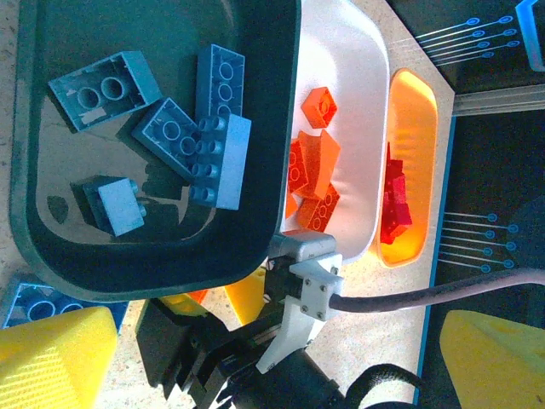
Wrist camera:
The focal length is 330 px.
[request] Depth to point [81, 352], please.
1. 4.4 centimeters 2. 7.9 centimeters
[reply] 2
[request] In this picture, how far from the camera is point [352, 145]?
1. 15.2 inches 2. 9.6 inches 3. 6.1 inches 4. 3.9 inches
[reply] 1
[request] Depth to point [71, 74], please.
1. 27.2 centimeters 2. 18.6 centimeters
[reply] 2
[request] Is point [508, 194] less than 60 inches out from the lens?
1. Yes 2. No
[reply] 1
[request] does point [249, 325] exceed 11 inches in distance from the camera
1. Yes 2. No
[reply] 2
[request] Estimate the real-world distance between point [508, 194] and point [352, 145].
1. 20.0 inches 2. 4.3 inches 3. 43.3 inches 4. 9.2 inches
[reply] 1
